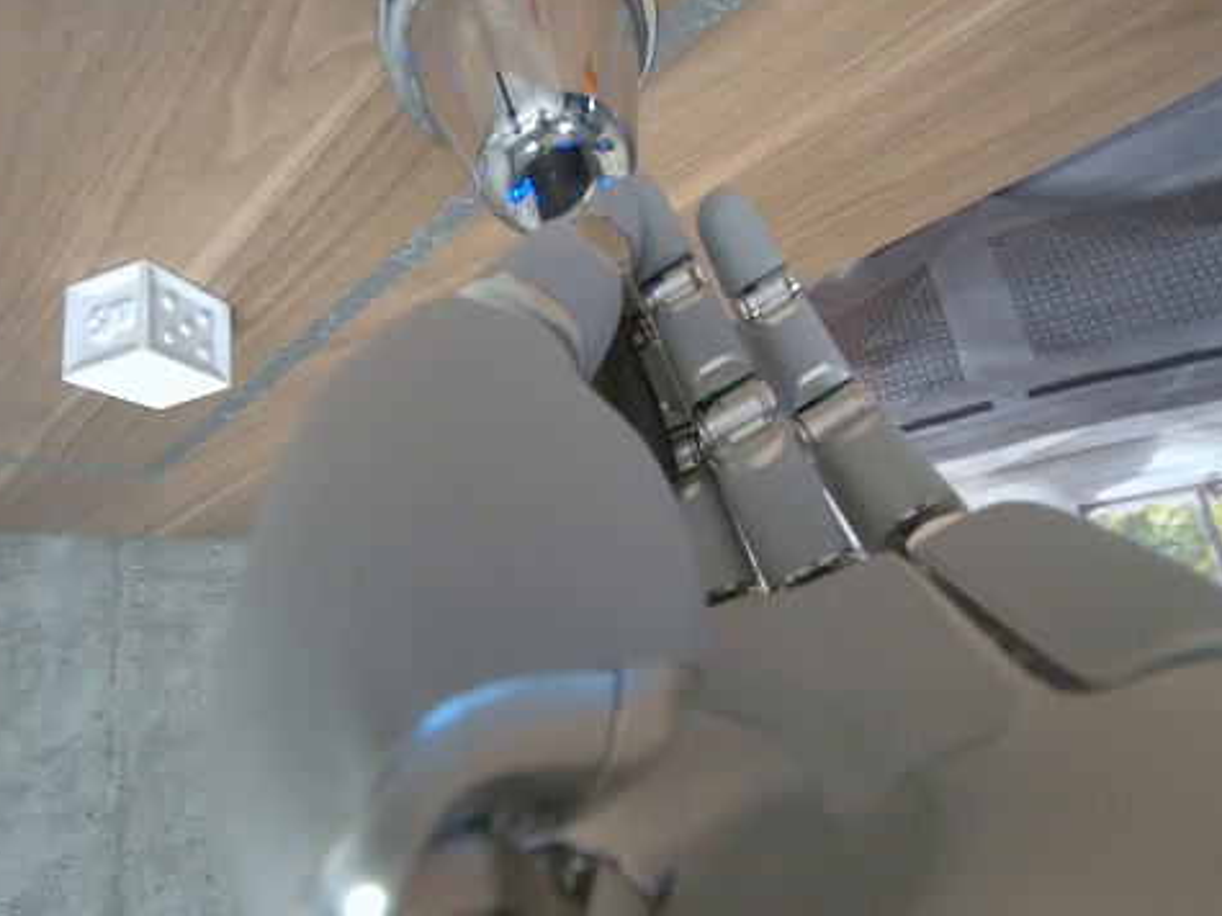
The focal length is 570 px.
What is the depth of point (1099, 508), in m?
0.325
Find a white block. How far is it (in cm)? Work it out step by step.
Pixel: (147, 325)
Edges: (146, 261), (146, 405)
Size in pixels = 405 - 261 = 144 px
Real size ~ 7.7 cm
Distance = focal length * real size / size in pixels = 570 * 7.7 / 144 = 30.5 cm
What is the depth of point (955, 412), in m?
0.371
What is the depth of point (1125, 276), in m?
0.349
